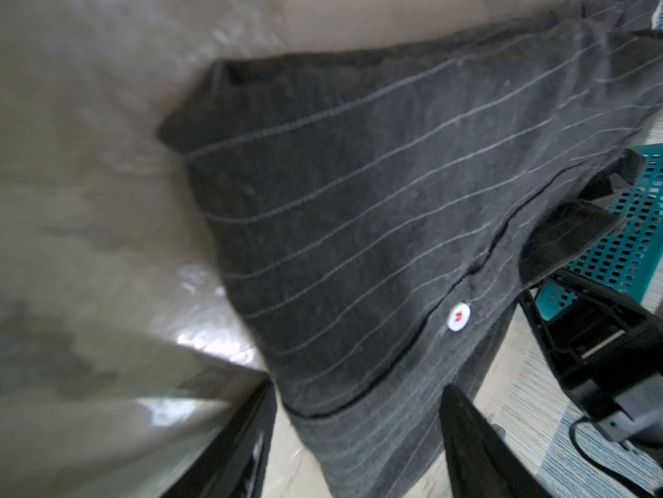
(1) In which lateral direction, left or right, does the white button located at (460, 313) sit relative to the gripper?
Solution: Right.
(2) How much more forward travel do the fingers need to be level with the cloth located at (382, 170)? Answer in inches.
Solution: 0.3 inches.
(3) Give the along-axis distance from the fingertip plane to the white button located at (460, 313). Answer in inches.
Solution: 1.9 inches.
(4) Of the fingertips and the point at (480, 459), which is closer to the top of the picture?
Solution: The fingertips.
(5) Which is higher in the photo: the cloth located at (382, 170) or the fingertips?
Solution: The cloth located at (382, 170).
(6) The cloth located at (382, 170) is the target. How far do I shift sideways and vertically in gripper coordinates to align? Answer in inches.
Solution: Right by 0.3 inches; up by 2.8 inches.
